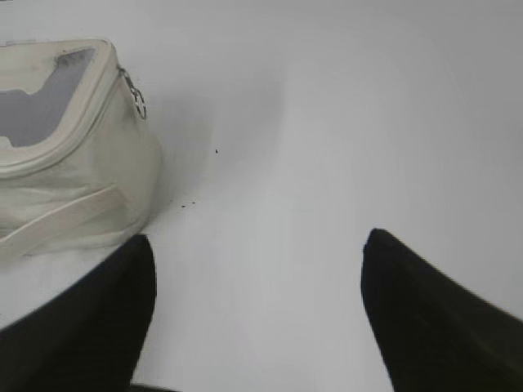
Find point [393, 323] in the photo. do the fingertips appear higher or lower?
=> In the photo, the fingertips appear higher than point [393, 323].
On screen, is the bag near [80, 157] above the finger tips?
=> Yes.
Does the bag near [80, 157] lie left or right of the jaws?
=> Left for the bag.
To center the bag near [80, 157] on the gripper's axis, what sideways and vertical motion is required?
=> Go 124 millimetres left and 30 millimetres down.
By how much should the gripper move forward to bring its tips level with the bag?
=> 173 millimetres along the approach axis.
